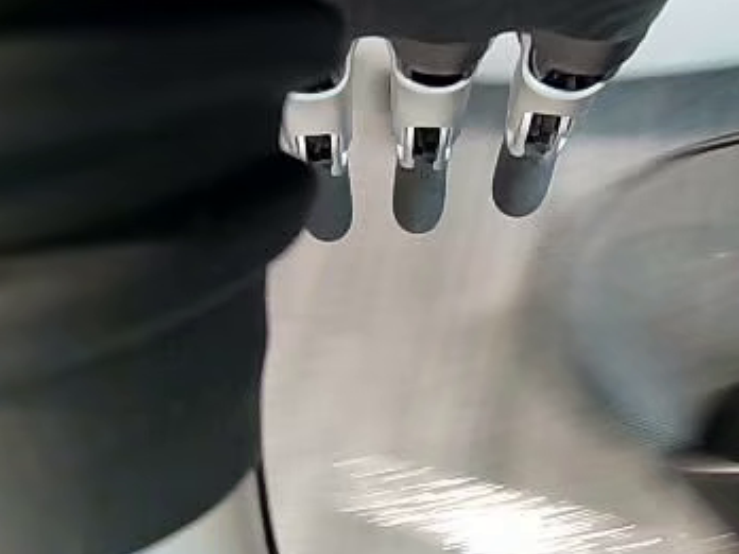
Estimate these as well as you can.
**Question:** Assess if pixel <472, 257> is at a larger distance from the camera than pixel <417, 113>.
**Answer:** yes

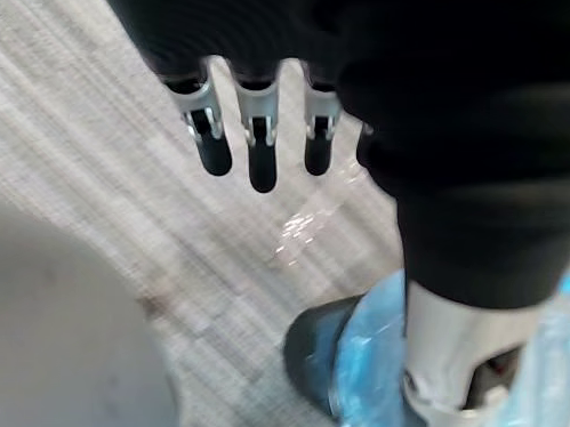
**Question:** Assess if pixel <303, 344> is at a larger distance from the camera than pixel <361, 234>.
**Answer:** no

